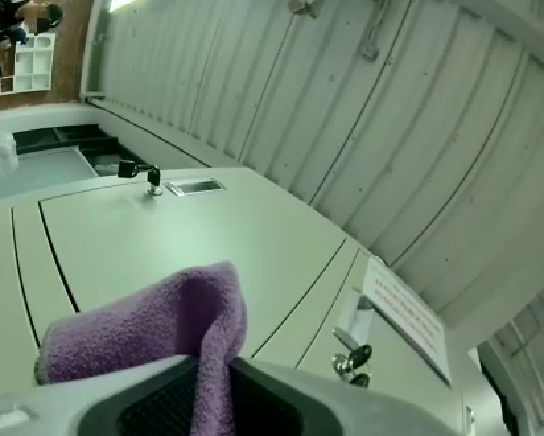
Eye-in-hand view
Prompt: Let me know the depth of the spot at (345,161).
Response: 1414mm

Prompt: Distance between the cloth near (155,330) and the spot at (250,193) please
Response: 310mm

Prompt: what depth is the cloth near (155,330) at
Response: 91mm

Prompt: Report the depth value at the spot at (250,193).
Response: 378mm

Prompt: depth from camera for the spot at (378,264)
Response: 388mm

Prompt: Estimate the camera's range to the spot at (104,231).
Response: 149mm

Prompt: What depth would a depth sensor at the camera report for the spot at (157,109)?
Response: 2209mm

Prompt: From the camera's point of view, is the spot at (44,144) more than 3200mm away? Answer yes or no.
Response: no

